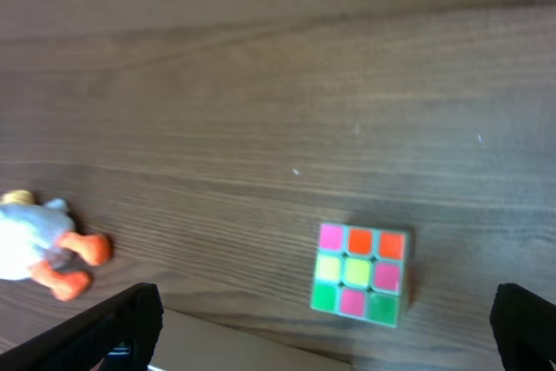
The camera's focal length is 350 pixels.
Operator: Align with the colour-tiled puzzle cube: left or right?
Robot: Right
Operator: Estimate how much forward motion is left before the fingertips draw level with the colour-tiled puzzle cube. [cm]
Robot: ~9.7 cm
